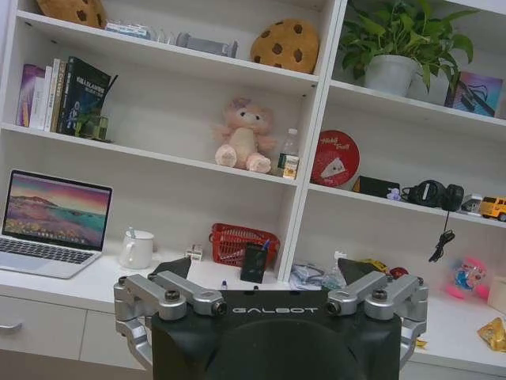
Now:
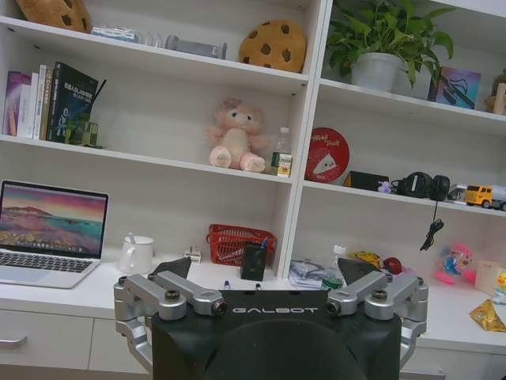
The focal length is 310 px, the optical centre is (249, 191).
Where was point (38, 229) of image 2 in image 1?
[43, 219]
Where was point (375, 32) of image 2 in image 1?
[390, 34]
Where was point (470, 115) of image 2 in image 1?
[489, 122]
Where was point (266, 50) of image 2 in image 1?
[278, 49]
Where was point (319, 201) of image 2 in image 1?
[326, 205]
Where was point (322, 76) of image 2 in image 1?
[333, 77]
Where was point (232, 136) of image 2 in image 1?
[239, 135]
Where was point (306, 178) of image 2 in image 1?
[313, 181]
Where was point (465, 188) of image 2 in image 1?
[480, 199]
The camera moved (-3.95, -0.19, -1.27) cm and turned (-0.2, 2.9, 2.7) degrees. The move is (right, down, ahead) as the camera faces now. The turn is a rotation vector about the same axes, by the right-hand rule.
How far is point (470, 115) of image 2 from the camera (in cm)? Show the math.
In image 1: (489, 122)
Lens distortion: small
Corrected for the turn = (489, 122) rotated by (0.2, -2.9, -2.7) degrees = (462, 113)
Shift in x = 462 - 470 = -8 px, too small to triangulate
Estimated depth ≈ 111.2 cm
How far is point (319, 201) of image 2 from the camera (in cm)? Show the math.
In image 1: (326, 205)
Lens distortion: small
Corrected for the turn = (326, 205) rotated by (0.2, -2.9, -2.7) degrees = (310, 201)
Shift in x = 310 - 319 = -9 px, too small to triangulate
Estimated depth ≈ 131.1 cm
